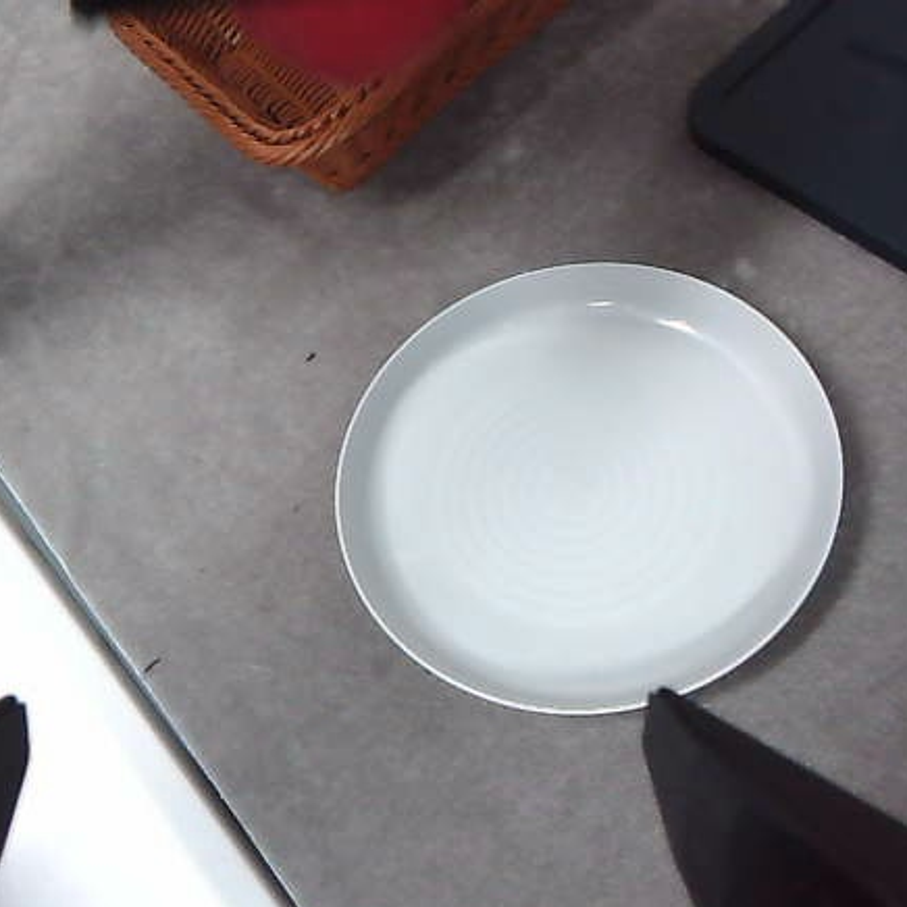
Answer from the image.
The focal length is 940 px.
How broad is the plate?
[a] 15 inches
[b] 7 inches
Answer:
b
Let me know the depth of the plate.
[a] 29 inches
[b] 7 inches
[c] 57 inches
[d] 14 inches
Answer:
d
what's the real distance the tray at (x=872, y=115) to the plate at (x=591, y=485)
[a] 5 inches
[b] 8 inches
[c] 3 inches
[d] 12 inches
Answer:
b
